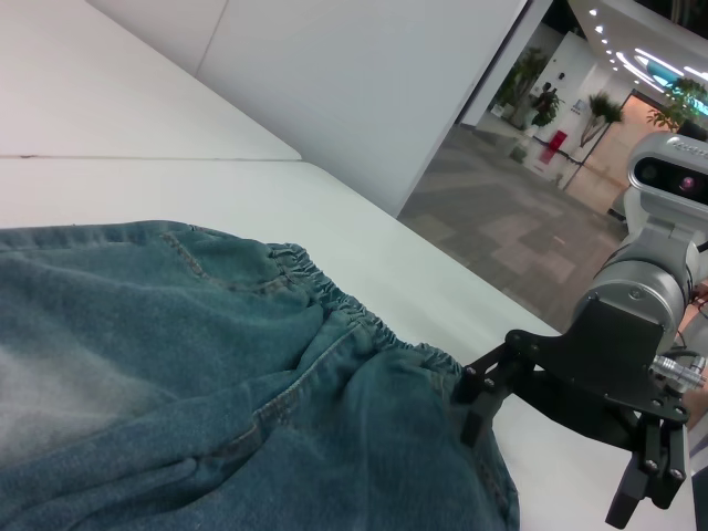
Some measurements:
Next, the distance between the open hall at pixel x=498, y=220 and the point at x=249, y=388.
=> 406.8 centimetres
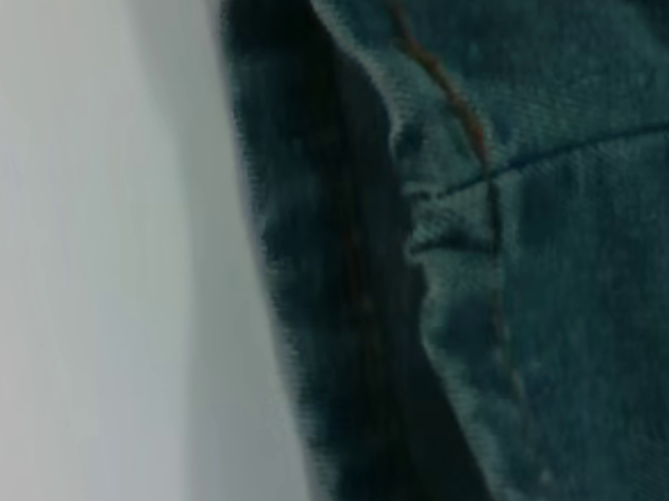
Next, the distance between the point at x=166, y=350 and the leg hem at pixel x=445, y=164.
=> 4.6 centimetres
